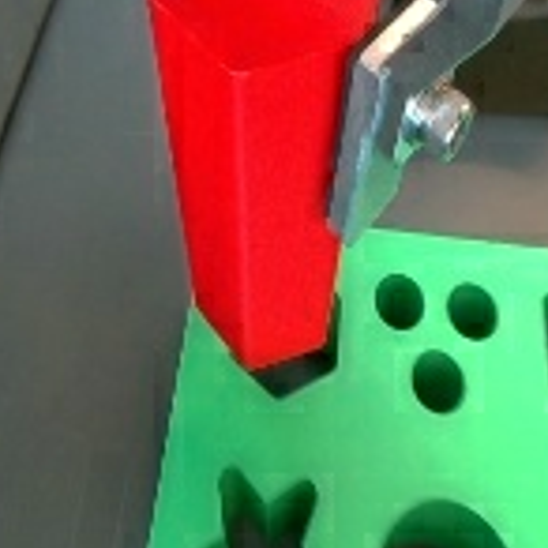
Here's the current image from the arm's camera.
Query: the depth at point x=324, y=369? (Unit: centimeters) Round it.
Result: 30
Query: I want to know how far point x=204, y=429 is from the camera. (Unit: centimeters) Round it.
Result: 24
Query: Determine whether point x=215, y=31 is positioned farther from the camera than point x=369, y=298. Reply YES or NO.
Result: NO.
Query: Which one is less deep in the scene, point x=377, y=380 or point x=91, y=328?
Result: point x=377, y=380
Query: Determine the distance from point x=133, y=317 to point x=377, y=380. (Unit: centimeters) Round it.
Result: 14
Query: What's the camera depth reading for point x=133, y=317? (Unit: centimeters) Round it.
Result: 32
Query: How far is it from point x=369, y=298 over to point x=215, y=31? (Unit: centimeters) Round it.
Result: 18
